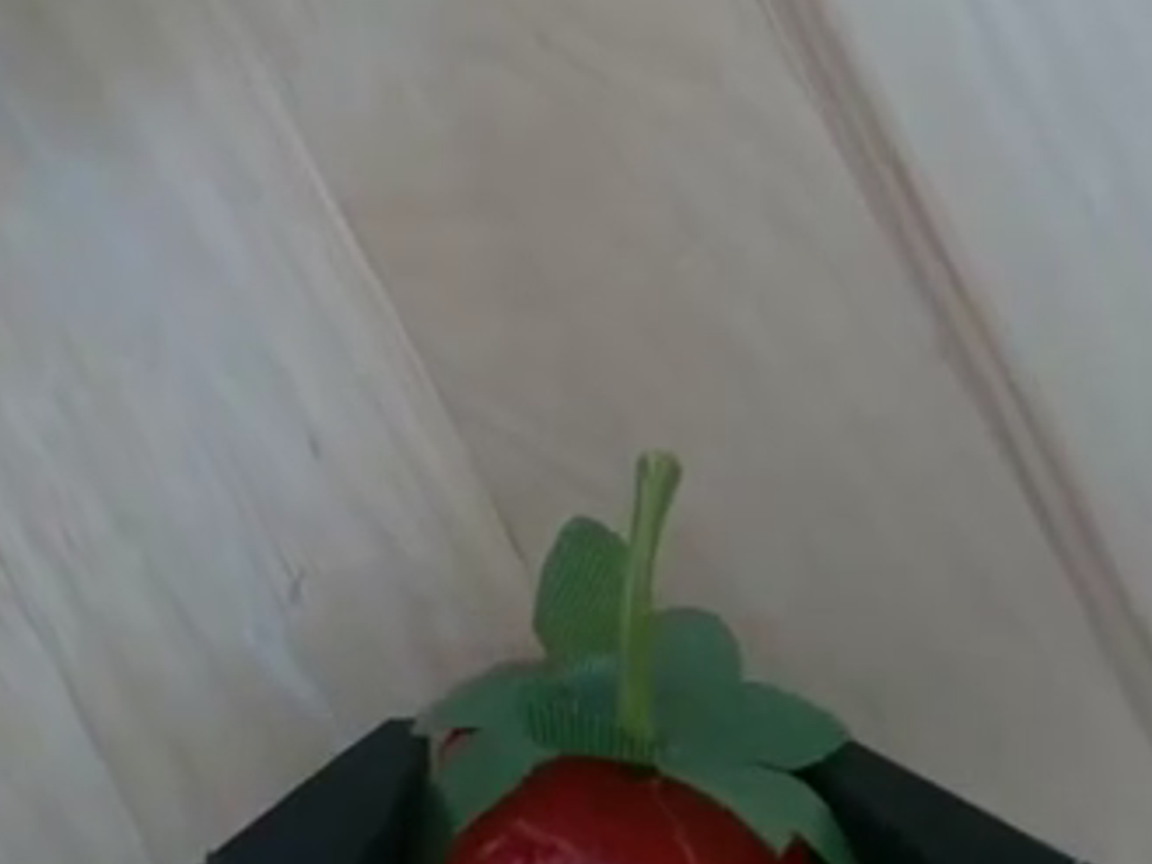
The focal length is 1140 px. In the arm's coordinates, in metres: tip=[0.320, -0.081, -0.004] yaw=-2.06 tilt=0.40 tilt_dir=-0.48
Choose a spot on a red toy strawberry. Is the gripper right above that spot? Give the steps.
Red toy strawberry: pixel (635, 823)
Where the gripper would land: (614, 781)
Gap right in the picture: about 0.000 m
Gap up in the picture: about 0.001 m
Picture right, in the arm's axes = (cos(yaw), sin(yaw)) = (cos(-2.06), sin(-2.06)) = (-0.470, -0.883)
Picture up, in the arm's axes = (-sin(yaw), cos(yaw)) = (0.883, -0.470)
Move = gap right * picture right + gap up * picture up = 0.000 * (-0.470, -0.883) + 0.001 * (0.883, -0.470) = (0.001, 0.000) m
Goal = tip + move = (0.320, -0.081) + (0.001, 0.000) = (0.321, -0.081) m
Length of the move = sqrt(0.001^2 + 0.000^2) = 0.001 m
Lined up (within 0.02 m)? 0.001 < 0.02, so yes
